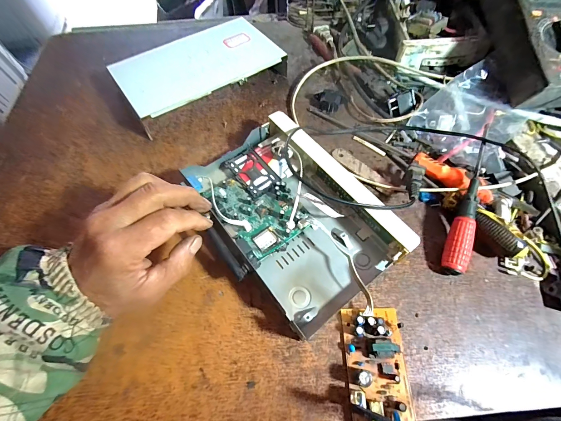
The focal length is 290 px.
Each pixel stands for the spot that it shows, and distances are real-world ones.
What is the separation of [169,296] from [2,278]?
0.13m

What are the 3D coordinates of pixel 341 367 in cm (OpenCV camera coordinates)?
(5.4, 13.9, 25.4)

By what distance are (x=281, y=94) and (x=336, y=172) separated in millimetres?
184

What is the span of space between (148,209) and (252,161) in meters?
0.15

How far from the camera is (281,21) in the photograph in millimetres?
538

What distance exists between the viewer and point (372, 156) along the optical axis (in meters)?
0.37

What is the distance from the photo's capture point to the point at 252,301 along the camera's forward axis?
28.3 cm

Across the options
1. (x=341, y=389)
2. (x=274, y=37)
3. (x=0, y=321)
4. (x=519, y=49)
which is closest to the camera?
(x=0, y=321)

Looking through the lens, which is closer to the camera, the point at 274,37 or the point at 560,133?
the point at 560,133

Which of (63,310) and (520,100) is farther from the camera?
(520,100)

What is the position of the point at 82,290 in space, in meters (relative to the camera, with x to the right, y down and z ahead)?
(-0.154, 0.062, 0.224)

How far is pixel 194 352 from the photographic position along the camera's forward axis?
26.1 cm

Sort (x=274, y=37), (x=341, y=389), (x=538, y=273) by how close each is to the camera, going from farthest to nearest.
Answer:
(x=274, y=37)
(x=538, y=273)
(x=341, y=389)

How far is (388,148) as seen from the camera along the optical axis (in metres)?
0.37

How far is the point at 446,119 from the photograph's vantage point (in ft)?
1.19

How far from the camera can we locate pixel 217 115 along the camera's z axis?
0.41 m

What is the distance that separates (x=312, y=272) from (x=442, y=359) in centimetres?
13.8

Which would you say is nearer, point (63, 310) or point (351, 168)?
point (63, 310)

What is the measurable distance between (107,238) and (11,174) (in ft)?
0.82

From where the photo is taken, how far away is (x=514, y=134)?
345 millimetres

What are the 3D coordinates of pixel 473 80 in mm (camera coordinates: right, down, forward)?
(253, -172, 379)

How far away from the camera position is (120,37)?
19.80 inches

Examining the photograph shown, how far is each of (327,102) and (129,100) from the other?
0.26 m
